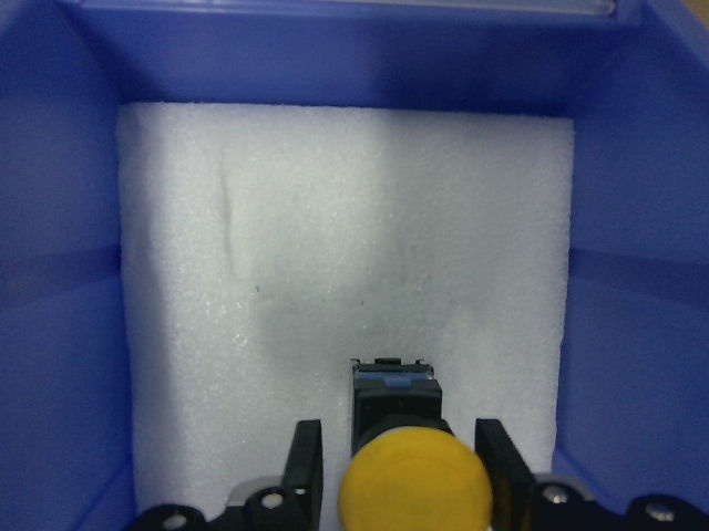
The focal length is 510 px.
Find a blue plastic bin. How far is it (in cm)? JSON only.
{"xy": [626, 72], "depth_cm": 17.6}
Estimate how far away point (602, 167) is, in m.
0.191
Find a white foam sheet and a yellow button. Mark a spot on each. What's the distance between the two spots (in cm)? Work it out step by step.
White foam sheet: pixel (301, 240), depth ≈ 20.2 cm
Yellow button: pixel (414, 480), depth ≈ 12.6 cm
Offset in the image plane ≈ 7.2 cm
Depth offset = 20.2 - 12.6 = 7.6 cm
Distance = sqrt(offset in the image plane^2 + depth offset^2) = sqrt(7.2^2 + 7.6^2) = 10.5 cm
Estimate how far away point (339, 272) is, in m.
0.205
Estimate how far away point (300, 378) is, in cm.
20.9
